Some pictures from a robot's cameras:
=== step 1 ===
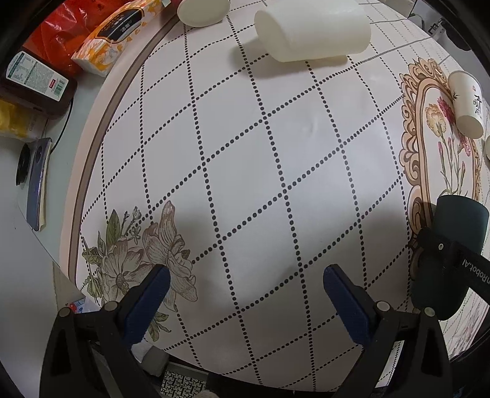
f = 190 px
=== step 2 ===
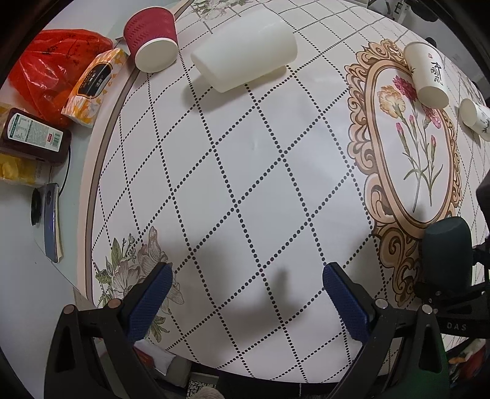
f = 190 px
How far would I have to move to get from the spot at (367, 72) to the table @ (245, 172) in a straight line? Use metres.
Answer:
0.331 m
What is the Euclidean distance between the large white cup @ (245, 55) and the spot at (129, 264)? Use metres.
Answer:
0.388 m
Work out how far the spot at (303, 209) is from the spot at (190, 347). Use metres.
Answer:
0.308 m
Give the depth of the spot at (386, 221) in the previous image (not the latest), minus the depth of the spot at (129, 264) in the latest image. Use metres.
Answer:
-0.078 m
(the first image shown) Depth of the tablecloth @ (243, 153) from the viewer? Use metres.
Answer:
0.230 m
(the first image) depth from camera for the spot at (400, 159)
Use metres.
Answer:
0.211 m
